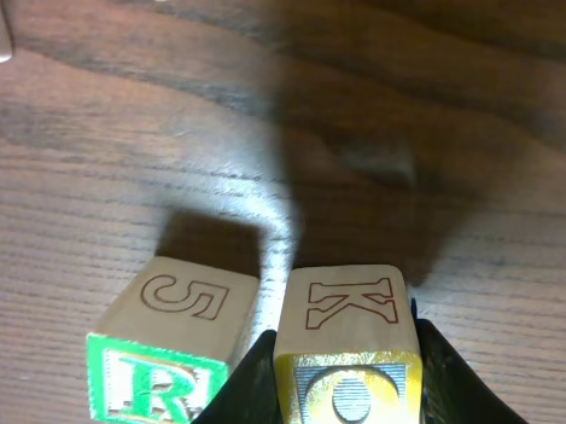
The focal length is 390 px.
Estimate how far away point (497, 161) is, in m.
0.090
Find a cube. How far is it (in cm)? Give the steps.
Position in the image: (346, 352)
Edge pixels: (274, 350), (419, 350)
Apparent size = 419 - 274 = 145 px
Real size: about 2.9 cm
Depth = focal length * real size / apparent size = 390 * 2.9 / 145 = 7.8 cm
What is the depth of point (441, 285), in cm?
10.5
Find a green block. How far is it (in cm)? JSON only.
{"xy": [153, 385], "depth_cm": 8.6}
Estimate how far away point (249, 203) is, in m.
0.097
